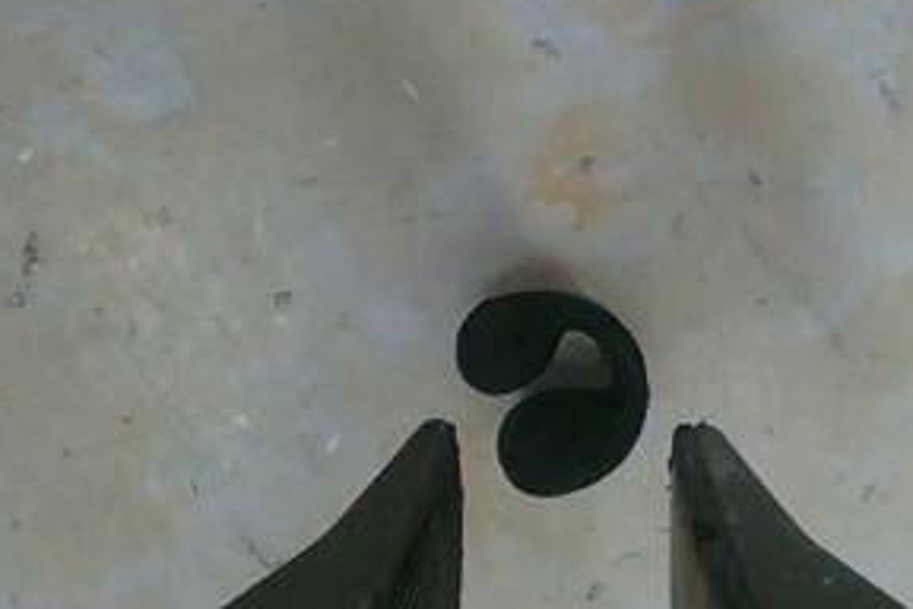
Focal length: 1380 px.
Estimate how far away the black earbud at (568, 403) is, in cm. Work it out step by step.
Real size ≈ 2.6 cm
Opposite edges: (519, 293), (602, 478)
Size in the image = √((602 - 519)² + (478 - 293)²) = 203 px
Distance from the camera = focal length × real size / size in the image = 1380 × 2.6 / 203 = 17.7 cm
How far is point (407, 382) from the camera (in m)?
0.185
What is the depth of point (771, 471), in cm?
18.8
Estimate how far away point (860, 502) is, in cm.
18.9
